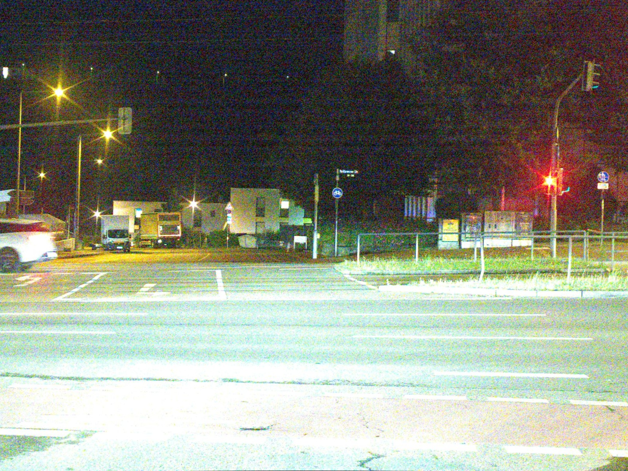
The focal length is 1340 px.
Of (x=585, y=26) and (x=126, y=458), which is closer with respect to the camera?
(x=126, y=458)

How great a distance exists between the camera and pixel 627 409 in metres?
11.4

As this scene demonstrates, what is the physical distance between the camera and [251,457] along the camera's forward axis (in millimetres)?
8739

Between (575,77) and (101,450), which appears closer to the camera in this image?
(101,450)

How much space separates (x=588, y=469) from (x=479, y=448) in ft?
2.81

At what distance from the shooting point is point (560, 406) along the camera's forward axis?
37.9 ft

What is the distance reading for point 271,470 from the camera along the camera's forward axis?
8.36 meters

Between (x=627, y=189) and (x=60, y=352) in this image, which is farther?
(x=627, y=189)

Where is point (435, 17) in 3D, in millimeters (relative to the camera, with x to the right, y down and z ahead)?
(6005, -10696, 66381)

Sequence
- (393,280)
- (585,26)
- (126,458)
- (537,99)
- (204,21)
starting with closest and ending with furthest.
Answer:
(126,458), (204,21), (393,280), (537,99), (585,26)

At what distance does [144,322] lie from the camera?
62.7ft

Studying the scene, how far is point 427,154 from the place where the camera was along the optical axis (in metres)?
53.6

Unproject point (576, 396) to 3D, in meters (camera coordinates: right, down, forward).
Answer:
(2.39, 1.45, 12.28)

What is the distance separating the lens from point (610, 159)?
62233mm

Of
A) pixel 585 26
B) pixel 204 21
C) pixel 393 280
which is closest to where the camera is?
pixel 204 21

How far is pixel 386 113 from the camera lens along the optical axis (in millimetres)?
58093

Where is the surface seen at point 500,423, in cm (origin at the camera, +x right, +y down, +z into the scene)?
(144, 144, 1045)

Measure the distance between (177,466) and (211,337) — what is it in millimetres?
8478

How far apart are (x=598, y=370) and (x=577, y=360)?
2.83 ft

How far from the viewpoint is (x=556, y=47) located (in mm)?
54994

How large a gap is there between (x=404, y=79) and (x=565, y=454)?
50.8m

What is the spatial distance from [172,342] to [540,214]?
38186 millimetres

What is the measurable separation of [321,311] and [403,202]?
50.9m
